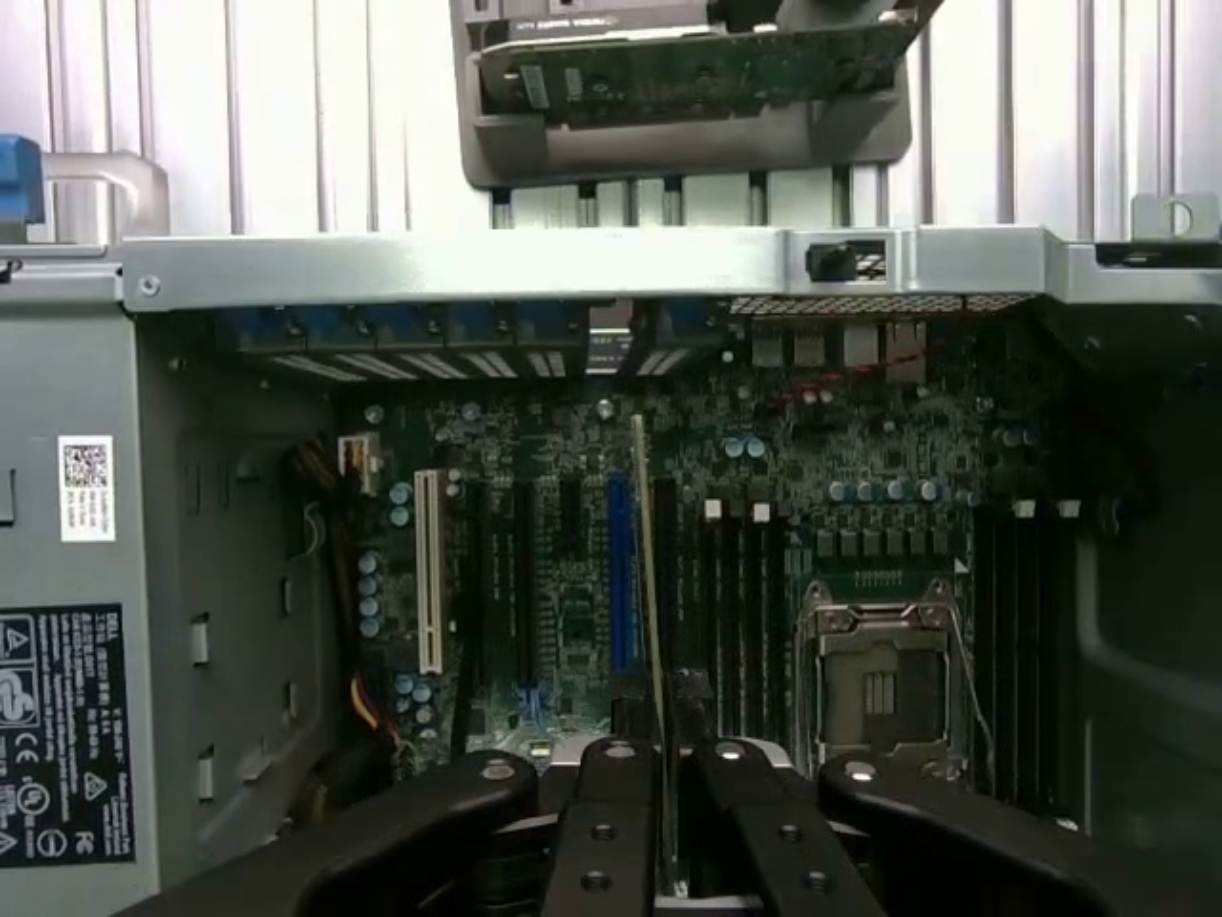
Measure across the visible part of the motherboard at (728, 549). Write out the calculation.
True size ≈ 27.4 cm
Opposite edges: (360, 552), (975, 547)
Size in the image = √((975 − 360)² + (552 − 547)²) = 615 px
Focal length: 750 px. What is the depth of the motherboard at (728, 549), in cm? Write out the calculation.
Distance = focal length × true size / size in the image = 750 × 27.4 / 615 = 33.4 cm
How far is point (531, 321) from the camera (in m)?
0.218
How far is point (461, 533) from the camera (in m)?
0.329
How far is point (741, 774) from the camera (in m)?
0.103
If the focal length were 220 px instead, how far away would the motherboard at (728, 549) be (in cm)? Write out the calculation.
Distance = focal length × true size / size in the image = 220 × 27.4 / 615 = 9.8 cm
